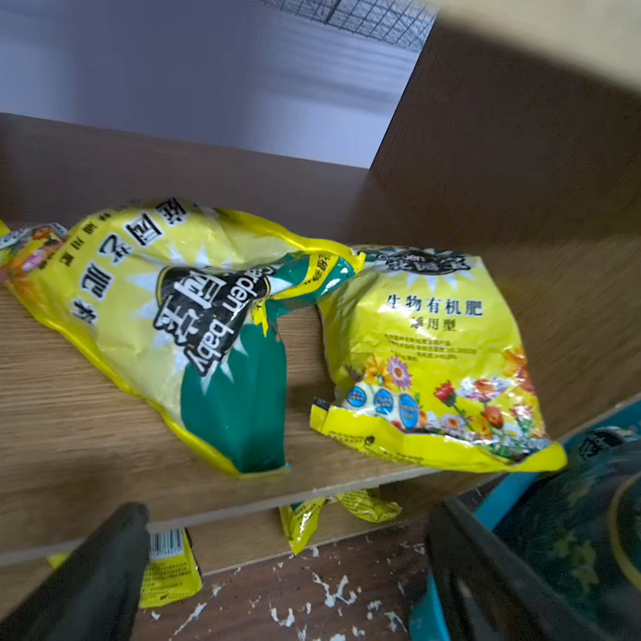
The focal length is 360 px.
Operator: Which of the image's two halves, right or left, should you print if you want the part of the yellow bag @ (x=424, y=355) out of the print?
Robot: left
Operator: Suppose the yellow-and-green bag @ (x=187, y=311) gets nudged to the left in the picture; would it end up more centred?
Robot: no
